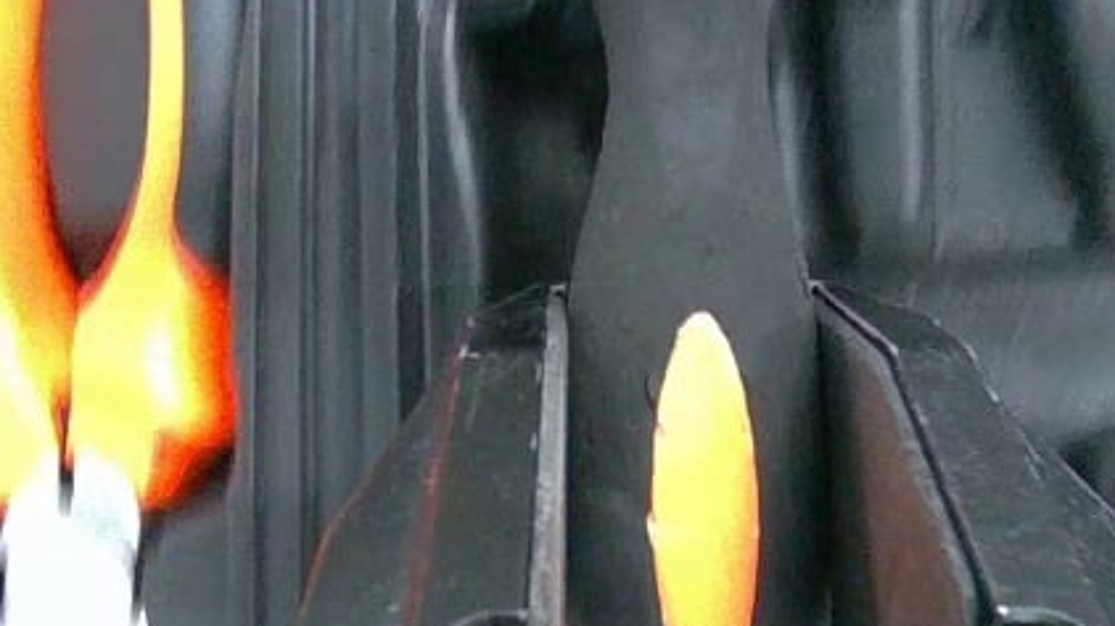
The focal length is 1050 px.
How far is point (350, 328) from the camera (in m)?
0.105
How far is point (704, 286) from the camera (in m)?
0.080
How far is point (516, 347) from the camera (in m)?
0.082
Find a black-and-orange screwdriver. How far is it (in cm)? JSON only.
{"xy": [685, 503], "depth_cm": 7.7}
